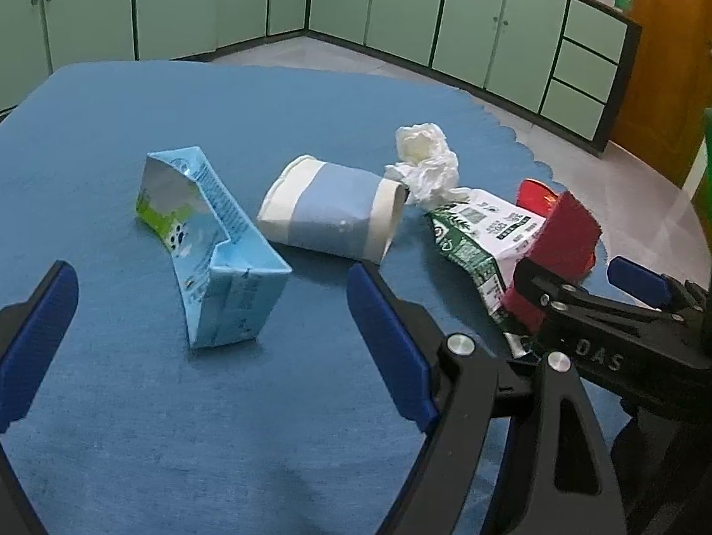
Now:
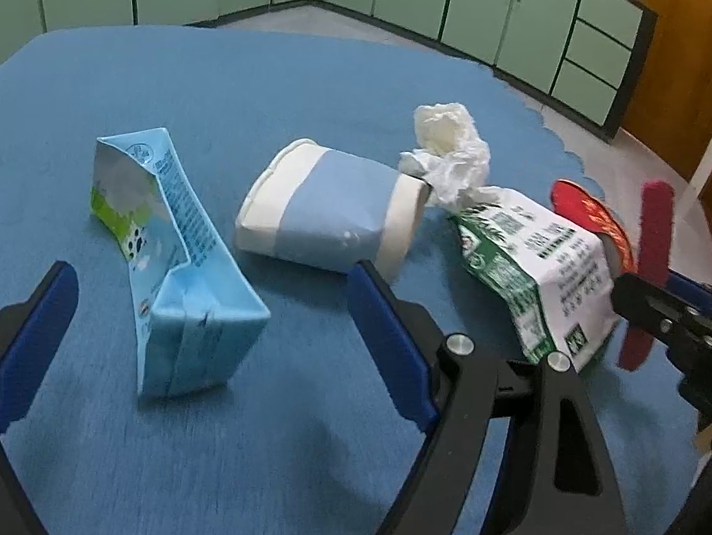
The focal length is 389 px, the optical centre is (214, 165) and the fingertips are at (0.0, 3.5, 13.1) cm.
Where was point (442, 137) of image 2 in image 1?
[420, 152]
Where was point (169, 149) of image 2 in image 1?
[203, 162]
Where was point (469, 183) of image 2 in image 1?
[440, 185]
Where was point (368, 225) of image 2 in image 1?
[358, 215]
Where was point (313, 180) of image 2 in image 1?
[315, 185]
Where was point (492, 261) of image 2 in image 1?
[459, 244]
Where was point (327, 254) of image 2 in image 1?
[328, 239]
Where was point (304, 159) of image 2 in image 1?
[307, 170]
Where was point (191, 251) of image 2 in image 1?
[229, 233]
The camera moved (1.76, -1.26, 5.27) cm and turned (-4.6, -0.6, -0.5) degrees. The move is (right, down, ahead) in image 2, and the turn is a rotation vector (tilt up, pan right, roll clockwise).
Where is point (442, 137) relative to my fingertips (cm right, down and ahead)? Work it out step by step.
Same point in image 1: (420, 152)
Lens distortion: too large to triangulate
Estimated depth ≈ 21.7 cm
Right of the camera ≈ 14.6 cm
Down from the camera ≈ -1.8 cm
From the fingertips = (right, down, depth) - fingertips = (14.6, -1.8, 21.7) - (0.0, 3.5, 13.1) = (14.6, -5.3, 8.6) cm
Is that point where the fingertips would close? no
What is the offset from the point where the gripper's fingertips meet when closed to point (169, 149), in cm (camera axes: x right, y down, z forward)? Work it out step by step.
Same point in image 1: (203, 162)
Lens distortion: small
Corrected for the turn = (203, 162) rotated by (4.6, 0.6, 0.5) degrees = (207, 131)
Disparity in x = 207 - 169 = 38 px
Pixels from centre = 207 - 214 = -7 px
Depth = (focal length × move right - pixels from centre × move ahead) / disparity = (389 × 1.76 - (-7) × 5.27) / 38 = (684.64 - (-36.89)) / 38 = 721.53 / 38 = 19.0 cm
Right of the camera = (x - centre x) × depth / focal length = (169 - 214) × 19.0 / 389 = -2.2 cm
Down from the camera = (y - centre y) × depth / focal length = (149 - 165) × 19.0 / 389 = -0.8 cm
From the fingertips = (right, down, depth) - fingertips = (-2.2, -0.8, 19.0) - (0.0, 3.5, 13.1) = (-2.2, -4.3, 5.9) cm
Is that point where the fingertips would close? no
